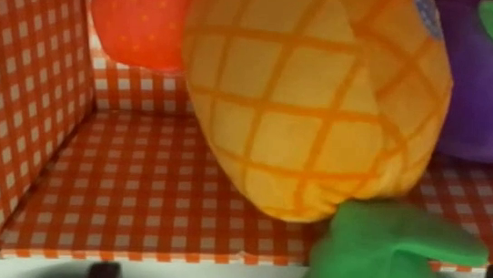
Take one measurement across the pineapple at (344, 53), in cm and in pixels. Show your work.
Real size ≈ 7.8 cm
Edges: (192, 100), (438, 25)
Apparent size = sqrt((438 - 192)^2 + (100 - 25)^2) = 257 px
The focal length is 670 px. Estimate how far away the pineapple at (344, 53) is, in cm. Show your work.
Depth = focal length * real size / apparent size = 670 * 7.8 / 257 = 20.3 cm
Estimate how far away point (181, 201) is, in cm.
26.4
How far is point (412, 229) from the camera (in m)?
0.208
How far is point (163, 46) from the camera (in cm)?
24.9
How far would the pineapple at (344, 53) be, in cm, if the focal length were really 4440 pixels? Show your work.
Depth = focal length * real size / apparent size = 4440 * 7.8 / 257 = 134.8 cm
